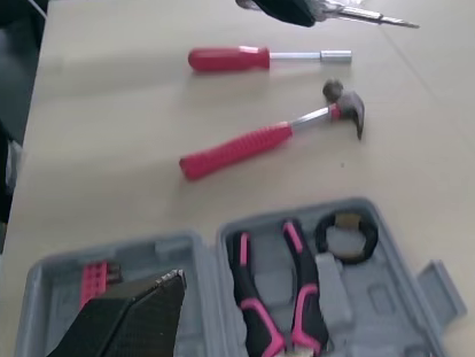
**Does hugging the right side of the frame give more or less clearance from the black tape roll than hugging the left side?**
less

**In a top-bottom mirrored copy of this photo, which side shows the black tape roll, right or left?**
right

